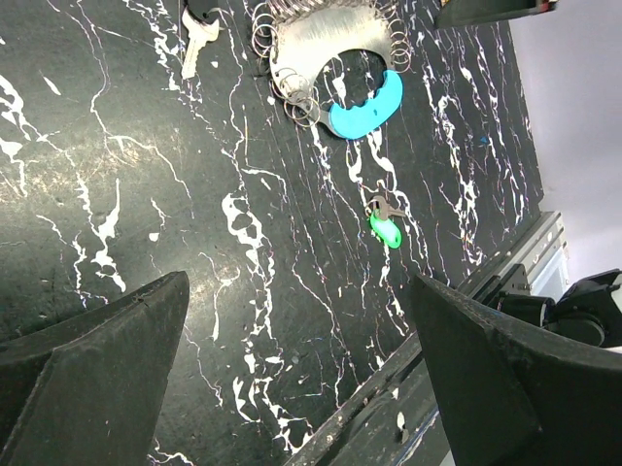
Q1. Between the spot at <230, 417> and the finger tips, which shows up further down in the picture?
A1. the spot at <230, 417>

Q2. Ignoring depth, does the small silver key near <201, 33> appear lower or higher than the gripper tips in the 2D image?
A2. higher

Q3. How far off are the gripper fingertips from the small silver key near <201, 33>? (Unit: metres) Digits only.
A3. 0.198

